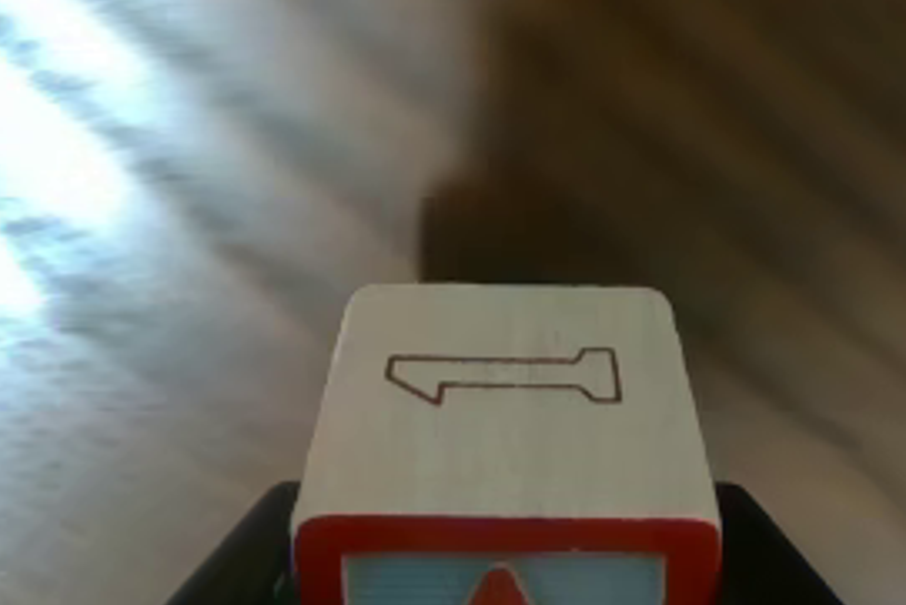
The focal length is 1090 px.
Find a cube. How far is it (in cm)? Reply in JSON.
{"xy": [506, 506], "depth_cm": 7.3}
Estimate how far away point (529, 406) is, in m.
0.083
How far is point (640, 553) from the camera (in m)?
0.073
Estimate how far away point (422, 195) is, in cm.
11.2
